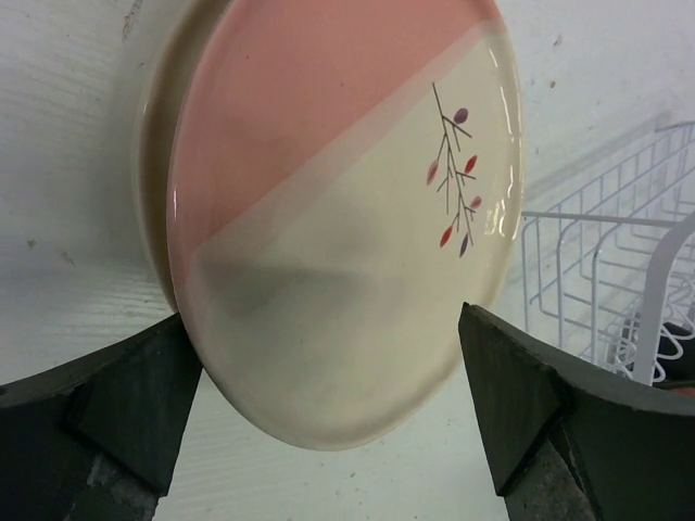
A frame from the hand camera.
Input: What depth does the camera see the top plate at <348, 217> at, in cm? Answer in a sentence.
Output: The top plate at <348, 217> sits 17.1 cm from the camera.
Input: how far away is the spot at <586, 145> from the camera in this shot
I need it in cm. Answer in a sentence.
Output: The estimated depth of the spot at <586, 145> from the camera is 35.1 cm.
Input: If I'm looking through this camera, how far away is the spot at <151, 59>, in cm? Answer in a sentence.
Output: The photo places the spot at <151, 59> at a depth of 15.8 cm.
